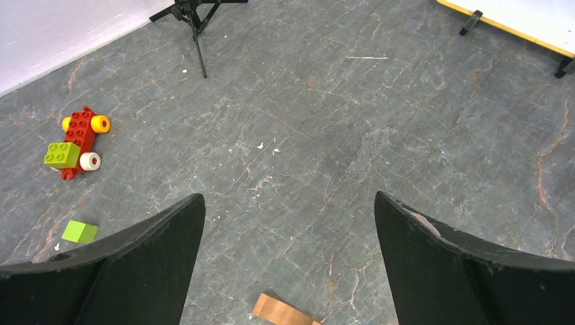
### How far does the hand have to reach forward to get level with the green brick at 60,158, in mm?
179 millimeters

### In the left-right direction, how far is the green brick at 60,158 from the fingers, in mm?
314 millimeters to the left

